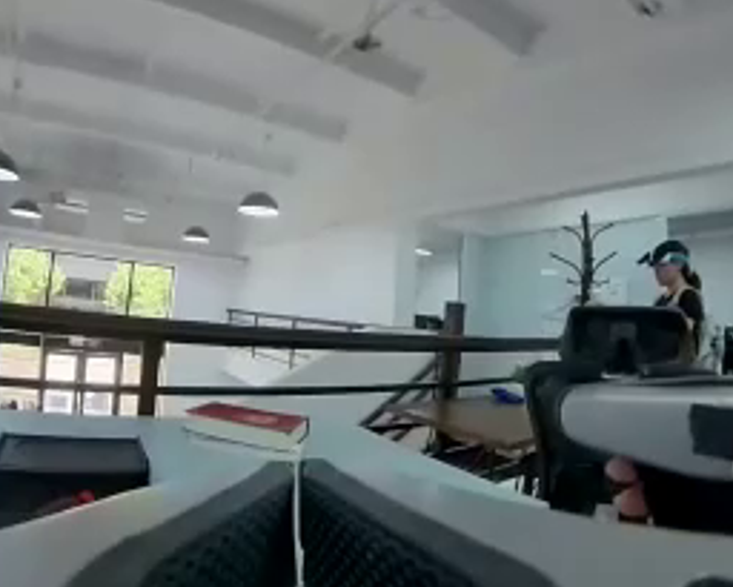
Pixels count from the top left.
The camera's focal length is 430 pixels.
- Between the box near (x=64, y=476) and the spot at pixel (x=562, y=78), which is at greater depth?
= spot at pixel (x=562, y=78)
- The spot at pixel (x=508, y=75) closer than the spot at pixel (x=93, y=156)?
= Yes.
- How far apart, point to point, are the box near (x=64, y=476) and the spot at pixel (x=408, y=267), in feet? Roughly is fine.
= 17
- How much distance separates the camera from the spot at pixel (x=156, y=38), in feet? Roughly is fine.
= 12
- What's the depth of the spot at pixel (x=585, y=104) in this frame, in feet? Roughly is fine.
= 13
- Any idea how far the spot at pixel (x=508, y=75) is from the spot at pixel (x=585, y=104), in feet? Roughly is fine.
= 3
